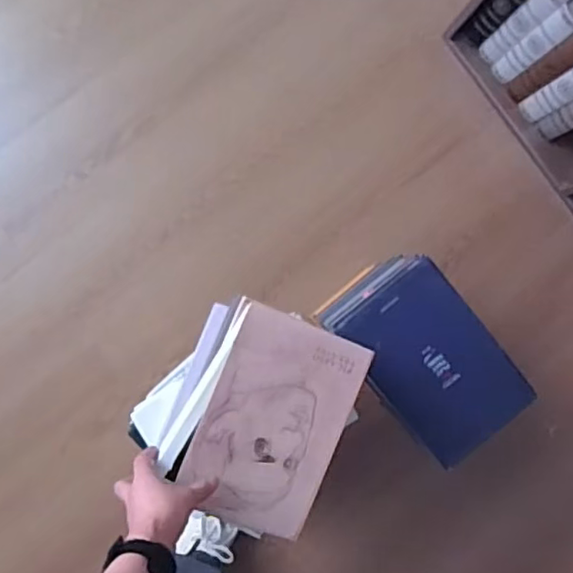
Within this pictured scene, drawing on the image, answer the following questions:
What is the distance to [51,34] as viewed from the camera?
3.824 feet

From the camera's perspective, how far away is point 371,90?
4.038 ft

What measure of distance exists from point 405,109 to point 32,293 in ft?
2.690

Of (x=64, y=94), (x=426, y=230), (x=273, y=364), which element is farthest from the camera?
(x=426, y=230)

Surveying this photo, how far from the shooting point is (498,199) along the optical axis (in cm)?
128.1

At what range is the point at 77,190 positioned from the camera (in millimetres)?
1181

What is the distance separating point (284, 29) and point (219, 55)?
0.457 ft

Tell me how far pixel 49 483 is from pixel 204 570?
1.212ft

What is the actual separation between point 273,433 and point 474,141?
0.830 m

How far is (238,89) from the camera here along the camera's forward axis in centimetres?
120.6

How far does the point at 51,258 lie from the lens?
46.83 inches

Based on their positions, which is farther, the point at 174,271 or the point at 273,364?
the point at 174,271

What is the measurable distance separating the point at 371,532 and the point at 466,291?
0.537 m

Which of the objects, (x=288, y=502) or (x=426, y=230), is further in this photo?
(x=426, y=230)

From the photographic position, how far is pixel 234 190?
48.13 inches

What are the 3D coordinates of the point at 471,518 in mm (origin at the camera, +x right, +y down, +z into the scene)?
(389, 489, 1293)

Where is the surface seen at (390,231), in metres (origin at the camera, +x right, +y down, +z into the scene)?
(0.213, -0.114, 1.269)

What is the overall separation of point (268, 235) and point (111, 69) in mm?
432

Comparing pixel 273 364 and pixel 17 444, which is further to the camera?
pixel 17 444

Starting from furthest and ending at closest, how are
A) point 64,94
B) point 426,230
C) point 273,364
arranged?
point 426,230, point 64,94, point 273,364

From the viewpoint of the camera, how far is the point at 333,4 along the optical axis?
1.222 meters

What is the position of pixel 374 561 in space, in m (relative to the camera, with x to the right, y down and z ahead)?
(0.183, 0.567, 1.265)

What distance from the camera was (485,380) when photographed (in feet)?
2.914
